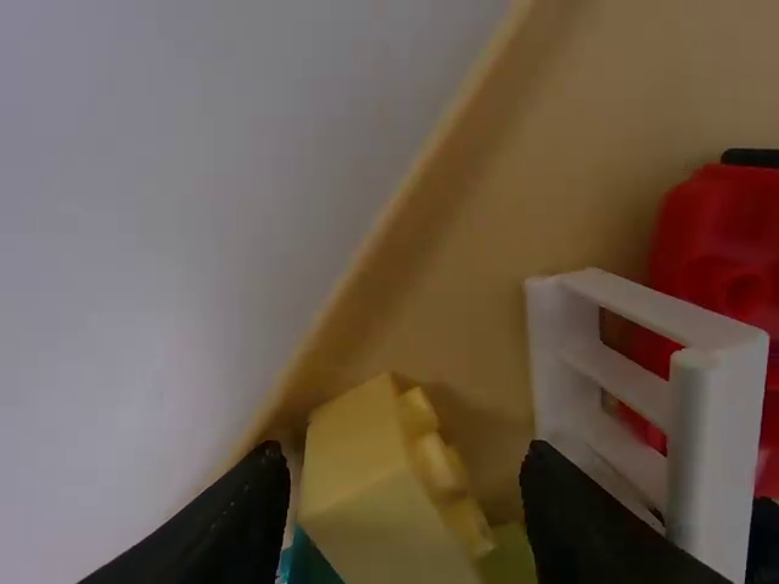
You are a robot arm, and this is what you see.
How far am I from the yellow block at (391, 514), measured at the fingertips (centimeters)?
Around 2.0 cm to the yellow block at (391, 514).

